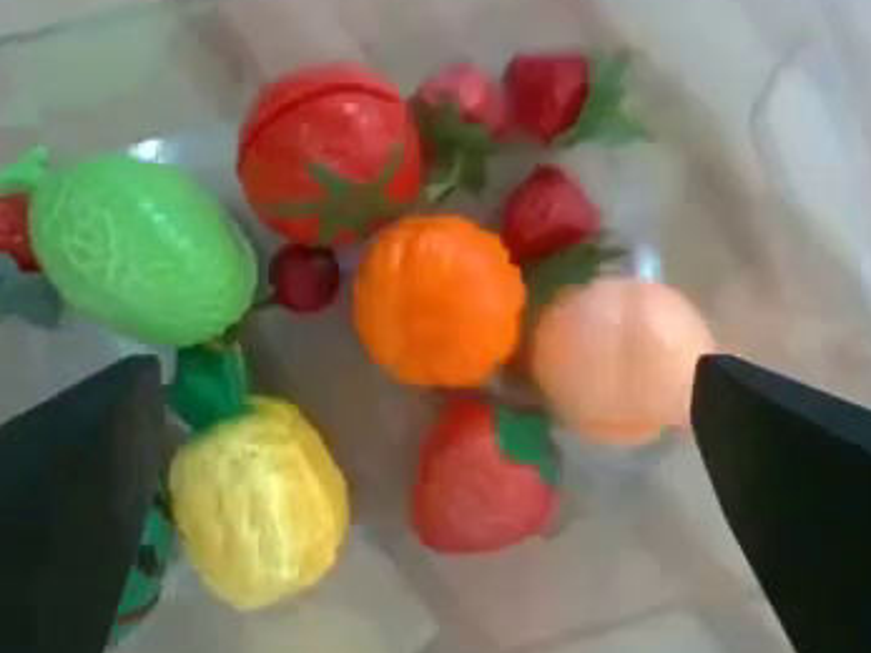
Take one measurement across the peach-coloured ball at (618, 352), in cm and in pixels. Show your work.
Real span ≈ 4.9 cm
Opposite edges: (588, 439), (643, 283)
Span in pixels = √((643 − 588)² + (439 − 283)²) = 165 px
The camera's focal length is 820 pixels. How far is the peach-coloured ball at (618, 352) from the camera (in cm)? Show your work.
Distance = focal length × real span ÷ span in pixels = 820 × 4.9 ÷ 165 = 24.4 cm
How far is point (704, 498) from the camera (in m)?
0.28
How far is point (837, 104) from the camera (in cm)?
29.2
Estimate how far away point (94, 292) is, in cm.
23.2
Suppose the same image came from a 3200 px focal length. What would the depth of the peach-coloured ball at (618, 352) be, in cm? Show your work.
Distance = focal length × real span ÷ span in pixels = 3200 × 4.9 ÷ 165 = 95.0 cm
